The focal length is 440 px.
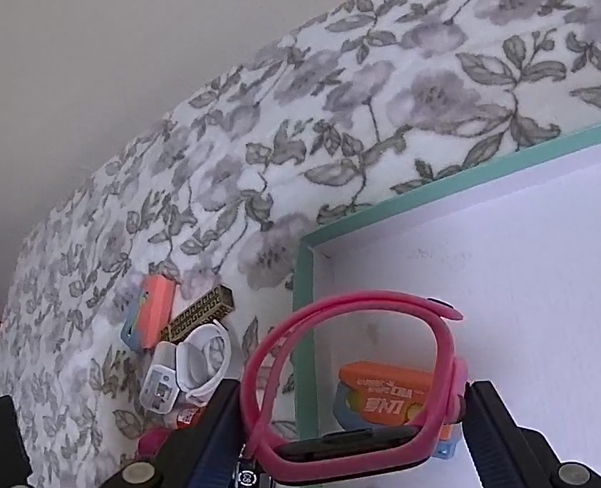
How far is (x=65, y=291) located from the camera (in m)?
0.581

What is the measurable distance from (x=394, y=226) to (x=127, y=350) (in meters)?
0.300

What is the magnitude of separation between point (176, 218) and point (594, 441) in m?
0.394

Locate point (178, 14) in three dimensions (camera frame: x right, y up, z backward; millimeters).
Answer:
(-158, 285, -480)

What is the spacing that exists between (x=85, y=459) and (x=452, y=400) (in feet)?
1.446

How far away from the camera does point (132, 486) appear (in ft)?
0.234

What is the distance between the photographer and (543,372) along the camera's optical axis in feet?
0.598

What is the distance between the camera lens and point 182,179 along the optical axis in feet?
1.558

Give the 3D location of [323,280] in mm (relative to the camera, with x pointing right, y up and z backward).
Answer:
(15, -24, -286)

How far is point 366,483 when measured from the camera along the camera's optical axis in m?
0.214

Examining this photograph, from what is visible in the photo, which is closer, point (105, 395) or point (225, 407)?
point (225, 407)

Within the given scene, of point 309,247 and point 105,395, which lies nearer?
point 309,247

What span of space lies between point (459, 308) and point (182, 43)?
48.0cm

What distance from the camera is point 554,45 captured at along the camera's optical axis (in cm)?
25.2

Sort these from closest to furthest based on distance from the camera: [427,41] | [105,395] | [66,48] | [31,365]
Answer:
[427,41] < [105,395] < [66,48] < [31,365]

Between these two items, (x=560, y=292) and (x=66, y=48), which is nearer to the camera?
(x=560, y=292)

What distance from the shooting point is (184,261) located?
40.3 centimetres

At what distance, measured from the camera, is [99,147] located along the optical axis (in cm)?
68.2

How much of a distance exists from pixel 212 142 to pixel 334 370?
30.8 cm

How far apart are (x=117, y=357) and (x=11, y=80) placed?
0.487 m

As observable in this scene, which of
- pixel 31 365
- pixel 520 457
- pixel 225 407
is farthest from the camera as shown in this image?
pixel 31 365

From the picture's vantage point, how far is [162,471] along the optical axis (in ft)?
0.256

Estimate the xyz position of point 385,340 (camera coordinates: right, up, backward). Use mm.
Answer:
(48, -56, -245)
